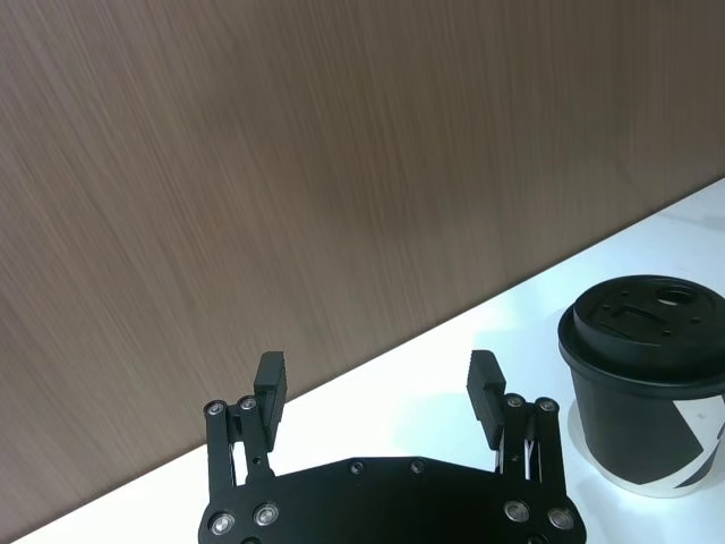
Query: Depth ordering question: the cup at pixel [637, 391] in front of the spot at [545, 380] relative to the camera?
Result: yes
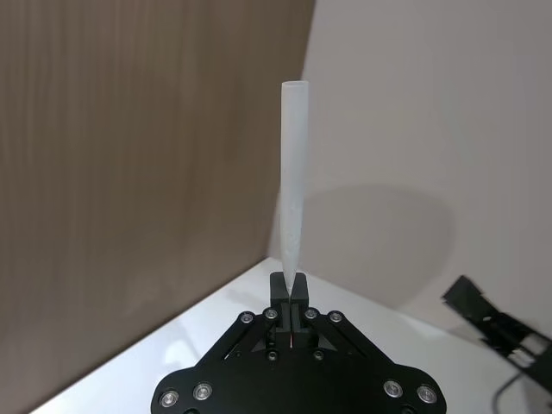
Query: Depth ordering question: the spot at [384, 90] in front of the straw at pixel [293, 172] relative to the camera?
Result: no
